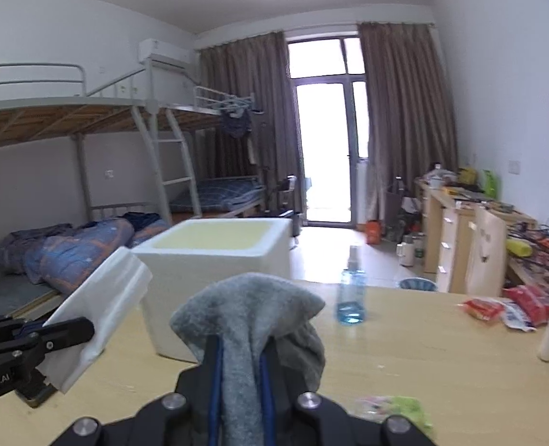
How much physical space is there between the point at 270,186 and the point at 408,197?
5.817ft

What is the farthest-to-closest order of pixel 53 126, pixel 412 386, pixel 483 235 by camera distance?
pixel 53 126, pixel 483 235, pixel 412 386

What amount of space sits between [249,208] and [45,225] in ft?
7.508

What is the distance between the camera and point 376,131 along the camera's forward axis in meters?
3.314

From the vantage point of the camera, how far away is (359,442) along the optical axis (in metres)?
0.058

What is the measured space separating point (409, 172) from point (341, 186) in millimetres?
936

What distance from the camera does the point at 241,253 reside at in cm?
30.3

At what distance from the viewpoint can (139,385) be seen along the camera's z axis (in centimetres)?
30.3

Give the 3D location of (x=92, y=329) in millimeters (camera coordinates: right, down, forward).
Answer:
(-127, 71, 168)

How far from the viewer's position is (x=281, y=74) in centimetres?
355.2

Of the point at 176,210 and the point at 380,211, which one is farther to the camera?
the point at 380,211

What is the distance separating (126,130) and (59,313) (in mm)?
3099

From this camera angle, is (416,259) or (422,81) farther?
(422,81)

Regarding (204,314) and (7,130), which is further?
(7,130)

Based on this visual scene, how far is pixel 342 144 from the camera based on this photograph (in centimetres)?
369.0

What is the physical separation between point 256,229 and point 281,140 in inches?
136.38

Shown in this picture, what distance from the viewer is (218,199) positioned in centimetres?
328.5

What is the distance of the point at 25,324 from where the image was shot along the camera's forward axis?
14.3 centimetres

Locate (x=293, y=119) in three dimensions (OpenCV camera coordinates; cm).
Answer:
(26.6, -134.7, 365.4)

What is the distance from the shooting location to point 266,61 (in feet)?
11.665

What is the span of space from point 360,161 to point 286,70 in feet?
4.976

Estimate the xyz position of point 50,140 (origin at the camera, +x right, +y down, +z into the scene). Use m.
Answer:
(-1.876, -0.805, 1.929)

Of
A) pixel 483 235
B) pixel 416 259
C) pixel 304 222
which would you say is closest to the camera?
pixel 483 235
